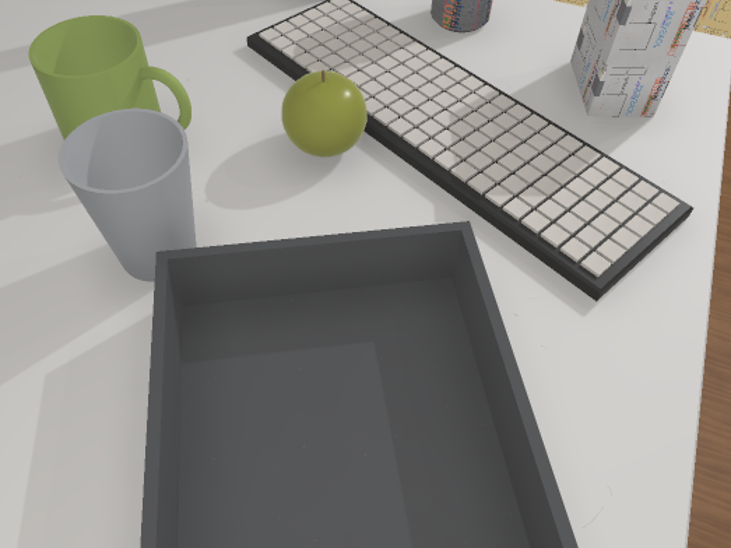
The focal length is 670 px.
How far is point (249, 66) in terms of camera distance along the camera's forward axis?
670mm

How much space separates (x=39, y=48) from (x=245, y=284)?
0.860 ft

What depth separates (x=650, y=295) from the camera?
50.6 cm

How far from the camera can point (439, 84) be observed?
632mm

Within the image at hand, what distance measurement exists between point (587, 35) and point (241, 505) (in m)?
0.521

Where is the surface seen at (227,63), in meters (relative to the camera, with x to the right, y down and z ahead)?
(-0.140, -0.213, 0.672)

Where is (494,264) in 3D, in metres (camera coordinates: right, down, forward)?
(0.100, -0.007, 0.521)

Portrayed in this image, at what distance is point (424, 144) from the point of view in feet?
1.899

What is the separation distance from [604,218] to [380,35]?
0.303 meters

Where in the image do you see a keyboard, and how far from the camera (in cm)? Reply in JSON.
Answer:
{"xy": [484, 144], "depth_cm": 58.3}

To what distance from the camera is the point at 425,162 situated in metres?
0.569

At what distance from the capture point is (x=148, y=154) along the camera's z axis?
484 millimetres

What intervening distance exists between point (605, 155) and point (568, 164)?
3.9cm

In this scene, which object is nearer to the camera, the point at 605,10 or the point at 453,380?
the point at 453,380

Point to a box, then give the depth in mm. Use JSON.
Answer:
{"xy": [642, 11], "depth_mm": 550}

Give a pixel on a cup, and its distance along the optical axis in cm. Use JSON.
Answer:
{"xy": [127, 164], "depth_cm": 48.7}

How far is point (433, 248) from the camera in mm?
476

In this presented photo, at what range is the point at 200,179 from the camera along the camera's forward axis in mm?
570
